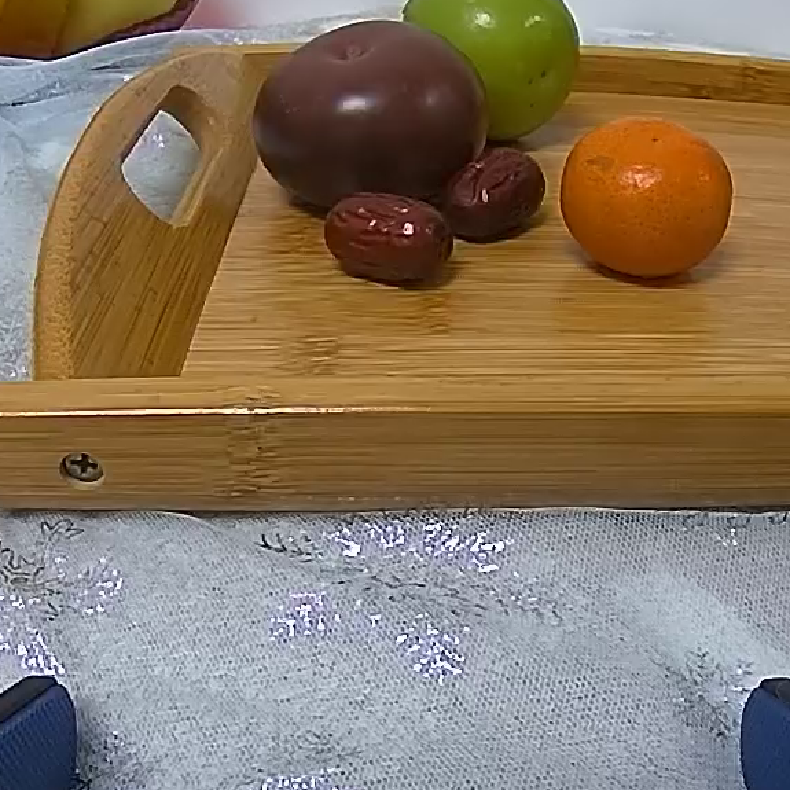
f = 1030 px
If someone looked at this image through the back of the sheet, on which side of the orange at (645,195) would they see the green apple, right or left?
(1) left
(2) right
2

In top-left-origin pixel coordinates, would checking whether the y of the orange at (645,195) is below the y of the green apple numerically return true?
(1) yes
(2) no
2

Picture this frame reflected across its vertical center line. On which side of the orange at (645,195), right or left, does the green apple land?
(1) left
(2) right
2

If a loop walks image rows from top to bottom, which of the green apple or the orange at (645,195) does it hit first?
(1) the green apple
(2) the orange
1

